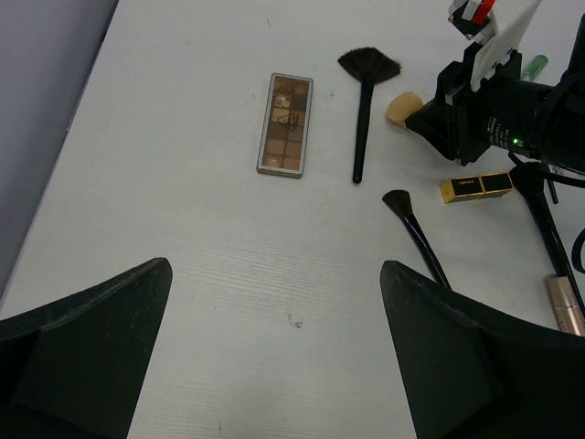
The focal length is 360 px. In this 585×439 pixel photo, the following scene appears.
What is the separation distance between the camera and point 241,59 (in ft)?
1.43

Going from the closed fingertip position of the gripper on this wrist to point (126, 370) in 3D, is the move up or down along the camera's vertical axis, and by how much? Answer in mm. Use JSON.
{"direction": "down", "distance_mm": 28}

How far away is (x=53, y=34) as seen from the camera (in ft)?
1.32

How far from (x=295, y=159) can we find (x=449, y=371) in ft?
1.08

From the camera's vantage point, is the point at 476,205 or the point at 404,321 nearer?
the point at 404,321

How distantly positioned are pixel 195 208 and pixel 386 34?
336 millimetres

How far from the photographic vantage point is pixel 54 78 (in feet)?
1.33

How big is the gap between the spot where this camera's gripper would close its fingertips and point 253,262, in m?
0.22

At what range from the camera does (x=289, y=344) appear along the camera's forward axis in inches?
13.69

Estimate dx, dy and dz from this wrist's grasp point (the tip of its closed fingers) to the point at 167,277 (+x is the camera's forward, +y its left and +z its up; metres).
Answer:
(-0.002, 0.044, -0.004)

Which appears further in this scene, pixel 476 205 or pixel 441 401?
pixel 476 205

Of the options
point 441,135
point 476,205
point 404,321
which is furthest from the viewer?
point 476,205

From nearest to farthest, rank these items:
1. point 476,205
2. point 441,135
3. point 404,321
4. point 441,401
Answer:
point 441,401
point 404,321
point 441,135
point 476,205

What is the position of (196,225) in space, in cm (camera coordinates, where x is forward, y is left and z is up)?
(37.5, 9.6, 0.1)

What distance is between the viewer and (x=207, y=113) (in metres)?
0.41

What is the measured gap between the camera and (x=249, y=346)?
345 millimetres

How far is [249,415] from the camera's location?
1.074 feet

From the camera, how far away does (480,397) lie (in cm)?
7.5

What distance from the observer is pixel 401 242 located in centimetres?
38.5

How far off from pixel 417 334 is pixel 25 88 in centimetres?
45.0

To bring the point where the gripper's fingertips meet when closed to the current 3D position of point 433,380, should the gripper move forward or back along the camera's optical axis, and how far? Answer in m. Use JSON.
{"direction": "back", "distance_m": 0.051}

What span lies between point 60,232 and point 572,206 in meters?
0.57

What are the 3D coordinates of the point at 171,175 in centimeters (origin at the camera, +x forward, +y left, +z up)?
(38.9, 12.7, 5.5)

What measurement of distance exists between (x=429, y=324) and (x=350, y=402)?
10.80 inches

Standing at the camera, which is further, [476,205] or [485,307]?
[476,205]

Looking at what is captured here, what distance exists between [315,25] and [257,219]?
0.902ft

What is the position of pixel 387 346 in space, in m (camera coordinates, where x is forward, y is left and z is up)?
(0.353, -0.099, -0.119)
